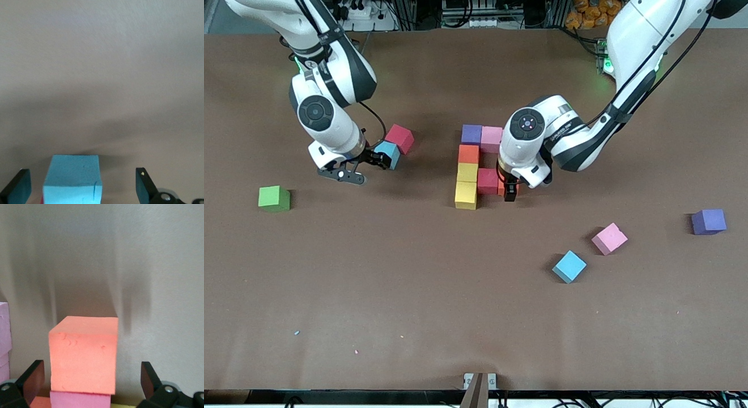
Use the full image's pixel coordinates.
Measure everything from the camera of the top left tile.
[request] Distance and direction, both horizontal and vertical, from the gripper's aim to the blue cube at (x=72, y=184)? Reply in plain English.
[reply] The offset is 1.2 cm left and 2.0 cm down.
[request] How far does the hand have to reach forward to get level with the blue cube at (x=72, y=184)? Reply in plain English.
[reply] Looks like 1.2 cm.
